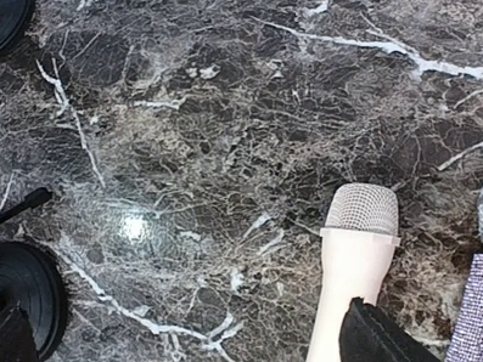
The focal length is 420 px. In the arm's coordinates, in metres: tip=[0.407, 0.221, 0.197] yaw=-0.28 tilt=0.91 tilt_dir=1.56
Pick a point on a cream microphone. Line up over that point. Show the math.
Cream microphone: pixel (359, 235)
Going straight down, the gripper lands at: (280, 307)
Offset right in the picture: about 0.052 m
Offset up in the picture: about 0.038 m
Picture right, in the arm's axes = (cos(yaw), sin(yaw)) = (cos(-0.28), sin(-0.28)) = (0.961, -0.276)
Picture up, in the arm's axes = (-sin(yaw), cos(yaw)) = (0.276, 0.961)
Move = offset right * picture right + offset up * picture up = 0.052 * (0.961, -0.276) + 0.038 * (0.276, 0.961) = (0.060, 0.022) m
Target = tip + move = (0.407, 0.221) + (0.060, 0.022) = (0.467, 0.243) m
Length of the move = sqrt(0.060^2 + 0.022^2) = 0.064 m
Lined up before moving (within 0.02 m)? 0.064 >= 0.02, so no
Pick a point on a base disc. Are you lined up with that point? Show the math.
Base disc: pixel (16, 271)
Going straight down, the gripper lands at: (280, 307)
Offset right in the picture: about -0.210 m
Offset up in the picture: about 0.022 m
Picture right, in the arm's axes = (cos(yaw), sin(yaw)) = (cos(-0.28), sin(-0.28)) = (0.961, -0.276)
Picture up, in the arm's axes = (-sin(yaw), cos(yaw)) = (0.276, 0.961)
Move = offset right * picture right + offset up * picture up = -0.210 * (0.961, -0.276) + 0.022 * (0.276, 0.961) = (-0.196, 0.079) m
Target = tip + move = (0.407, 0.221) + (-0.196, 0.079) = (0.211, 0.300) m
Length of the move = sqrt((-0.196)^2 + 0.079^2) = 0.211 m
Lined up (within 0.02 m)? 0.211 >= 0.02, so no
